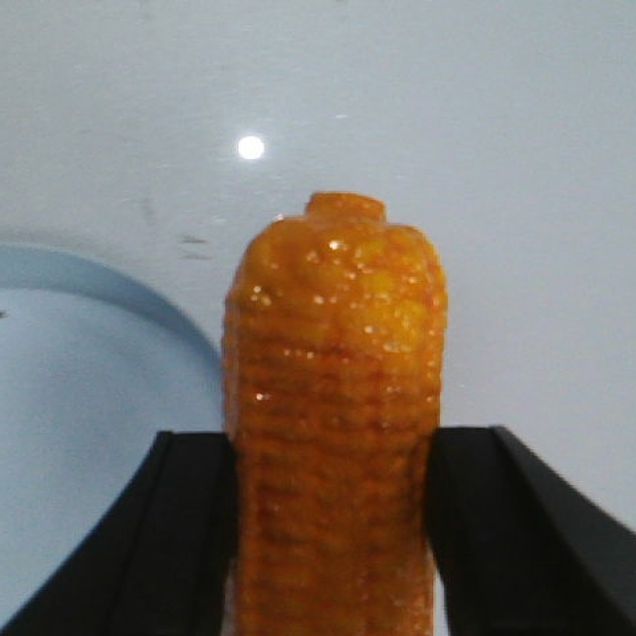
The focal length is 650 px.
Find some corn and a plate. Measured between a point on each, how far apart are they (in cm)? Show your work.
Corn: at (335, 301), depth ≈ 10.2 cm
Plate: at (48, 367), depth ≈ 23.8 cm
Difference in the image plane ≈ 10.4 cm
Depth difference = 23.8 - 10.2 = 13.6 cm
Straight-line distance = sqrt(difference in the image plane^2 + depth difference^2) = sqrt(10.4^2 + 13.6^2) = 17.1 cm
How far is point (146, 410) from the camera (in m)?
0.237
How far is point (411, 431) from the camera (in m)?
0.107
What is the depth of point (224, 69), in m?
0.277
